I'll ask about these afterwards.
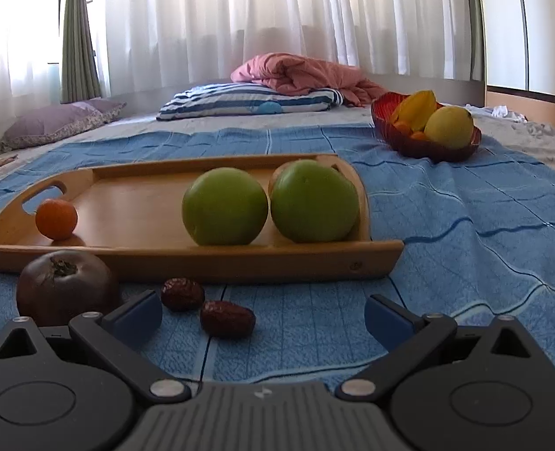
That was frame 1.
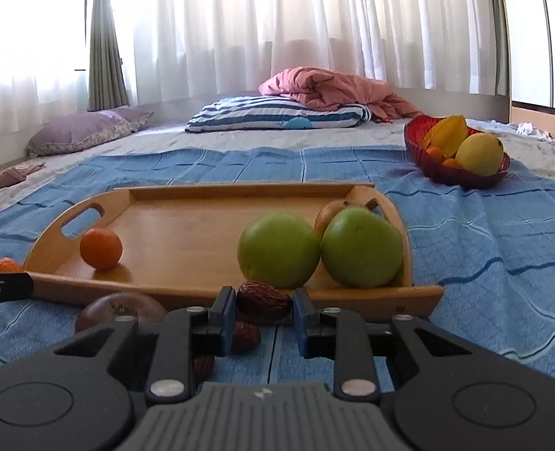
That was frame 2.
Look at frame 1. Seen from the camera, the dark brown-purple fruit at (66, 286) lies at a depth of 14.2 centimetres.
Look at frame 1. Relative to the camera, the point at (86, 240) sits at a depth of 26.2 centimetres.
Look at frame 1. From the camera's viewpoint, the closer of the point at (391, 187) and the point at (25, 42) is the point at (391, 187).
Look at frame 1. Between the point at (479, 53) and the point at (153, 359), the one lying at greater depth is the point at (479, 53).
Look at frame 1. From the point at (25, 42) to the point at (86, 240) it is 167.1 centimetres.
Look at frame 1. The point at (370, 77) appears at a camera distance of 161.3 centimetres.
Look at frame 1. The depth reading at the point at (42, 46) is 125.4 centimetres.
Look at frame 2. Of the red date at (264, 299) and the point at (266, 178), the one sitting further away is the point at (266, 178).
